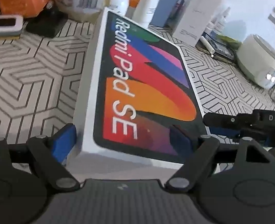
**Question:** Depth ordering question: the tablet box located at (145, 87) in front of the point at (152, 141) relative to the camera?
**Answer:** No.

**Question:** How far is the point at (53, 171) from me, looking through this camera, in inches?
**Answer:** The estimated depth of the point at (53, 171) from the camera is 2.7in.

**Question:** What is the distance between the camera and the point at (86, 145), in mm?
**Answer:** Along the camera's viewing axis, the point at (86, 145) is 132mm out.

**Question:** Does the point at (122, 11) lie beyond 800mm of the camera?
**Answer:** No.

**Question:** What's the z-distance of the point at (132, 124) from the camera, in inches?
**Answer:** Relative to the camera, the point at (132, 124) sits at a depth of 6.6in.

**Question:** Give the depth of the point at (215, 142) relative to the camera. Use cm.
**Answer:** In camera coordinates, the point at (215, 142) has a depth of 9.5cm.

